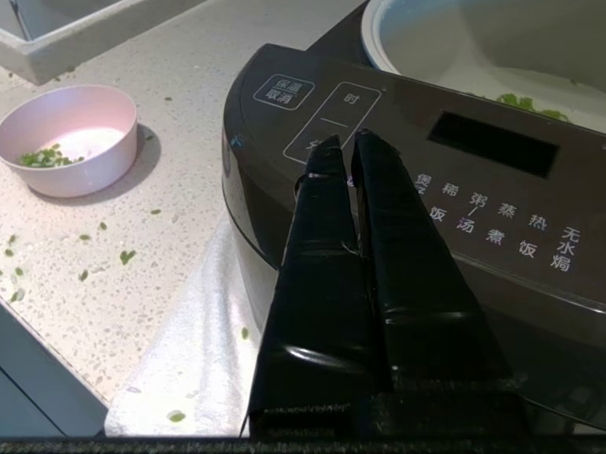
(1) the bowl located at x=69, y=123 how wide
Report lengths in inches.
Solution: 4.5 in
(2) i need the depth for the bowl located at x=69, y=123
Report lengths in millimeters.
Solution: 488 mm
